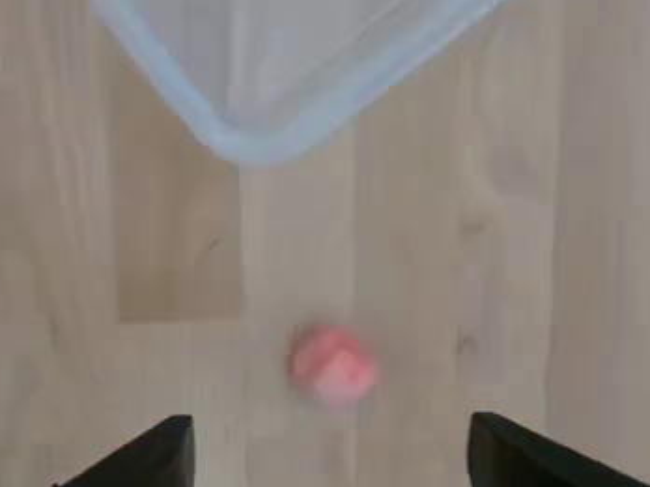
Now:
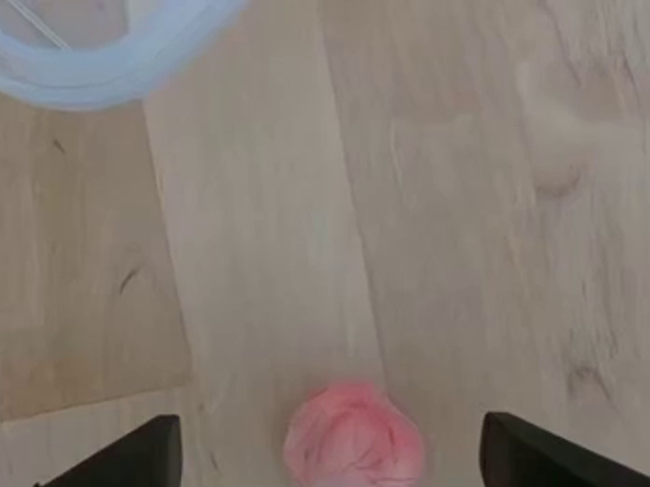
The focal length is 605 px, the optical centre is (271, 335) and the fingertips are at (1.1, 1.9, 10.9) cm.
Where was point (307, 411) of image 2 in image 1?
[314, 345]
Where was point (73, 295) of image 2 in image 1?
[177, 248]
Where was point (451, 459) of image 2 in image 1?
[386, 383]
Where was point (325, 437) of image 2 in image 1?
[324, 360]
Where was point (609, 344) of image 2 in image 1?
[485, 325]
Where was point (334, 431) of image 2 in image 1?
[330, 358]
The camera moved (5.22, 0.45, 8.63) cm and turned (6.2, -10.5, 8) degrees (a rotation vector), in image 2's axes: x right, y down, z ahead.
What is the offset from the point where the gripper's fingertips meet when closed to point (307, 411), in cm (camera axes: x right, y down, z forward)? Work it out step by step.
In image 1: (314, 345)
Lens distortion: small
Corrected for the turn = (314, 345) rotated by (-6.2, 10.5, -8) degrees = (434, 398)
Parallax in x = 434 - 307 = 127 px
Pixels from centre = 434 - 271 = 163 px
Depth = (focal length * move right - pixels from centre * move ahead) / parallax = (605 * 5.22 - 163 * 8.63) / 127 = (3158.1 - 1406.69) / 127 = 1751.41 / 127 = 13.8 cm
Right of the camera = (x - centre x) * depth / focal length = (307 - 271) * 13.8 / 605 = 0.8 cm
Down from the camera = (y - centre y) * depth / focal length = (411 - 335) * 13.8 / 605 = 1.7 cm
From the fingertips = (right, down, depth) - fingertips = (0.8, 1.7, 13.8) - (1.1, 1.9, 10.9) = (-0.3, -0.2, 2.9) cm
Between the fingers? no
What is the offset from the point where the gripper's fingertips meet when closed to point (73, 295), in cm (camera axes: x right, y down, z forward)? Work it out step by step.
In image 1: (177, 248)
Lens distortion: small
Corrected for the turn = (177, 248) rotated by (-6.2, 10.5, -8) degrees = (282, 321)
Parallax in x = 282 - 73 = 209 px
Pixels from centre = 282 - 271 = 11 px
Depth = (focal length * move right - pixels from centre * move ahead) / parallax = (605 * 5.22 - 11 * 8.63) / 209 = (3158.1 - 94.93) / 209 = 3063.17 / 209 = 14.7 cm
Right of the camera = (x - centre x) * depth / focal length = (73 - 271) * 14.7 / 605 = -4.8 cm
Down from the camera = (y - centre y) * depth / focal length = (295 - 335) * 14.7 / 605 = -1.0 cm
From the fingertips = (right, down, depth) - fingertips = (-4.8, -1.0, 14.7) - (1.1, 1.9, 10.9) = (-5.9, -2.9, 3.8) cm
Between the fingers? no
